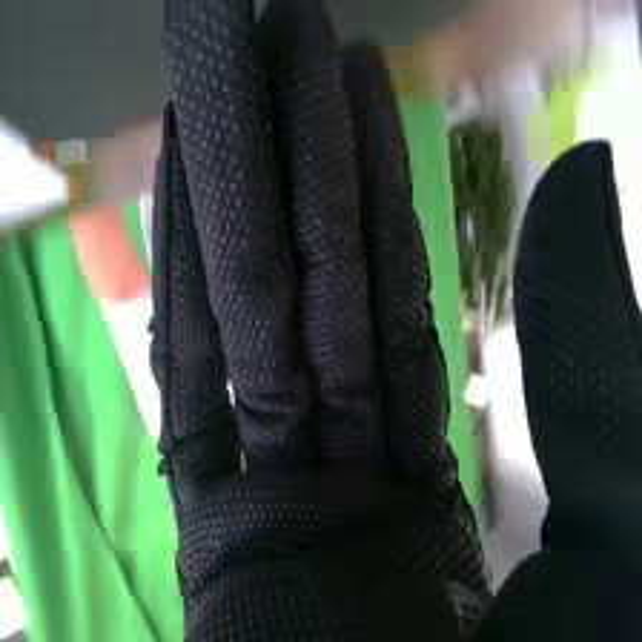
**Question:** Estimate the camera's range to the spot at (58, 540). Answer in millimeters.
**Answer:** About 1207 mm.

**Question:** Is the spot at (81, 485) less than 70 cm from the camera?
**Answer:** No.

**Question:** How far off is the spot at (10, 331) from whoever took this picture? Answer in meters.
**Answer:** About 1.171 m.

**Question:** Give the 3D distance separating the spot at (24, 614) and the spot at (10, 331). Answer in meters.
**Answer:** About 0.579 m.

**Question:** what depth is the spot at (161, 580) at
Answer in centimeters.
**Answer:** About 131.1 cm.

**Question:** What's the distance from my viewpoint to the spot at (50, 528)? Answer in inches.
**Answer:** About 47.2 in.

